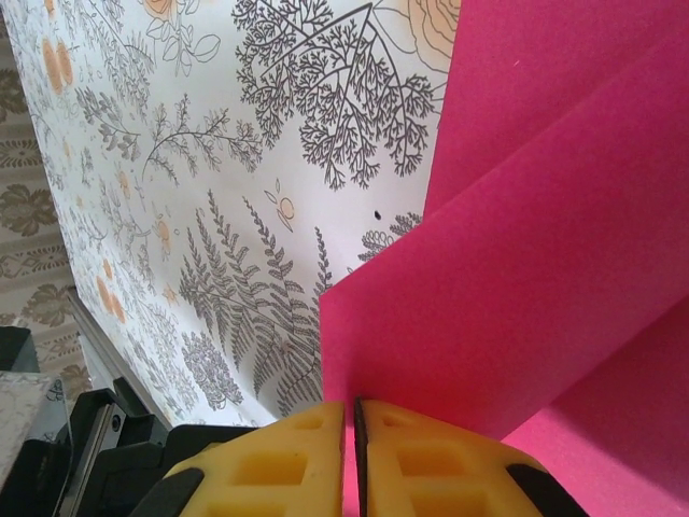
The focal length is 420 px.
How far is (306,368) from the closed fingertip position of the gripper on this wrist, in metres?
0.07

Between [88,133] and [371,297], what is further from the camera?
[88,133]

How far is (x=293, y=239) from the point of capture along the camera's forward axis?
14.7cm

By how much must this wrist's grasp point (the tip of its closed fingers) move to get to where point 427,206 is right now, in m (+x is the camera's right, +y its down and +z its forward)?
(0.018, -0.048, 0.008)

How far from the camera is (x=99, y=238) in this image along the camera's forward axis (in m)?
0.36

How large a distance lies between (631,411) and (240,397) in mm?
189

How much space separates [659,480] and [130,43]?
0.822 feet

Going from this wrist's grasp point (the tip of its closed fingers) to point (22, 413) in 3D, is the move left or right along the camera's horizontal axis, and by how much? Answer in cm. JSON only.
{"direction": "left", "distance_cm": 6.2}

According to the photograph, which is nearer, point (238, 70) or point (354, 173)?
point (354, 173)

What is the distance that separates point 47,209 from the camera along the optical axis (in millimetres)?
552

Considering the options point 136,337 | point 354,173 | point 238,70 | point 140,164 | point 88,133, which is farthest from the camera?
point 136,337

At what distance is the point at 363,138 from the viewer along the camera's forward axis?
4.34 inches

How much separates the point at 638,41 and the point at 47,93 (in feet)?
1.41

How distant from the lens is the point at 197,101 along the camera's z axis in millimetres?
169

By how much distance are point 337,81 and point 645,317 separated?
3.46 inches

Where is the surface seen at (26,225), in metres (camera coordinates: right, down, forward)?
(-0.419, -0.042, 0.541)

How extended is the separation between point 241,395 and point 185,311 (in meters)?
0.06

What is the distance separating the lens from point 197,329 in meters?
0.24

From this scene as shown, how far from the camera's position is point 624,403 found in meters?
0.08

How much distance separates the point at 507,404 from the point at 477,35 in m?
0.07

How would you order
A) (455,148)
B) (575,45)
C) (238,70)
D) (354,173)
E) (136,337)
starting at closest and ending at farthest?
(575,45) < (455,148) < (354,173) < (238,70) < (136,337)

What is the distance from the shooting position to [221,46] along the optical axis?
5.75 inches

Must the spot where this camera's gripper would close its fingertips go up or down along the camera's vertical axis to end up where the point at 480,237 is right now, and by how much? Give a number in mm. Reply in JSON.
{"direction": "up", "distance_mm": 39}

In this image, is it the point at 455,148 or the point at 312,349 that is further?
the point at 312,349

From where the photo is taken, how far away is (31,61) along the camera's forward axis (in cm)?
36.3

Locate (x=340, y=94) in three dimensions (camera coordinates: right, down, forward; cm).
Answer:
(-0.2, -4.4, 11.2)

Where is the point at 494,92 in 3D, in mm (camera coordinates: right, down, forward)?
(28, -32, 81)
